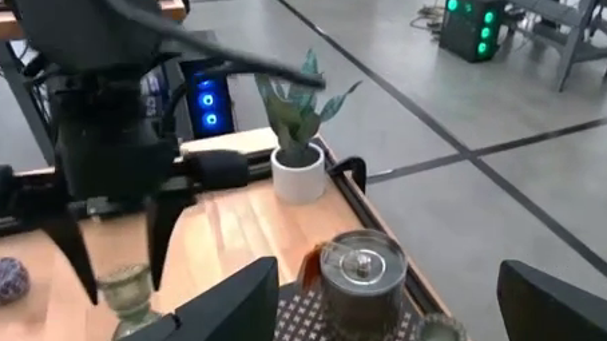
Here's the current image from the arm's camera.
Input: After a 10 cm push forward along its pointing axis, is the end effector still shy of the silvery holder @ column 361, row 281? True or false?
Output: True
